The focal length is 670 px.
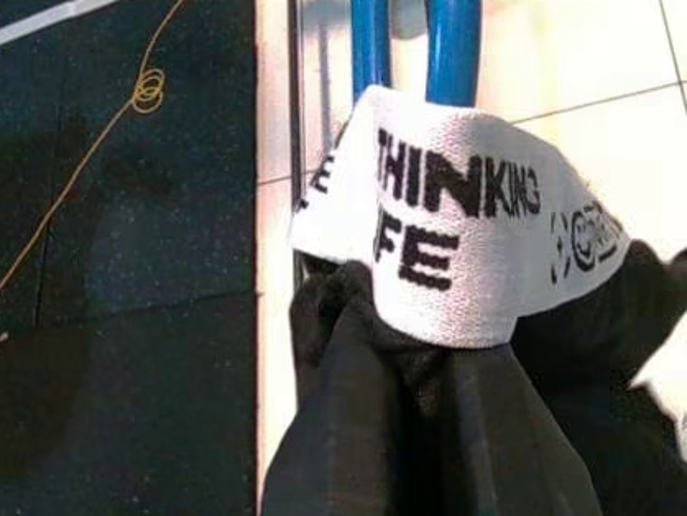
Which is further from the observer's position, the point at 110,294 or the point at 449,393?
the point at 110,294

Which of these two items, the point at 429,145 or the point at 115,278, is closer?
the point at 429,145

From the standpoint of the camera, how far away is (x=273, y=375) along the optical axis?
962 mm

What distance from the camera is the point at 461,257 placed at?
0.072m

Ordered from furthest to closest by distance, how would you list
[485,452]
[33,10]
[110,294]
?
[33,10]
[110,294]
[485,452]

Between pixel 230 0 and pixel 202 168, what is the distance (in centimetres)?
32.6

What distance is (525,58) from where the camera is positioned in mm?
917

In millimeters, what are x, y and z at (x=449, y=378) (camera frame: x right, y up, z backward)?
(12, -13, -74)

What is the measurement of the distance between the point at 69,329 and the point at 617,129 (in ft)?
2.979

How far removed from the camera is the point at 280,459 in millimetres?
74

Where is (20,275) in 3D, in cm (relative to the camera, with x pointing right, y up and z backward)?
(-58.6, -3.1, -121.4)

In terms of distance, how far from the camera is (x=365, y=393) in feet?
0.245

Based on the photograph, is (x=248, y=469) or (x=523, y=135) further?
(x=248, y=469)

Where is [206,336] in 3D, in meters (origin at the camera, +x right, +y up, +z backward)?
(-0.208, -0.118, -1.019)

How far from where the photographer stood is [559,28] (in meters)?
0.908

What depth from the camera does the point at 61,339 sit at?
113.4 cm

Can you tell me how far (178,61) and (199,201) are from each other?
11.44 inches

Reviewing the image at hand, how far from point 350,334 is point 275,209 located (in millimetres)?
966

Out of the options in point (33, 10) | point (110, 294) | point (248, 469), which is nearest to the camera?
point (248, 469)

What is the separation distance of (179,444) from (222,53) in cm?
65.6

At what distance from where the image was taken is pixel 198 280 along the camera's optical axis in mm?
1051

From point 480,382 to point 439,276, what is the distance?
0.47 inches

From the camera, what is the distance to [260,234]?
1.033 m
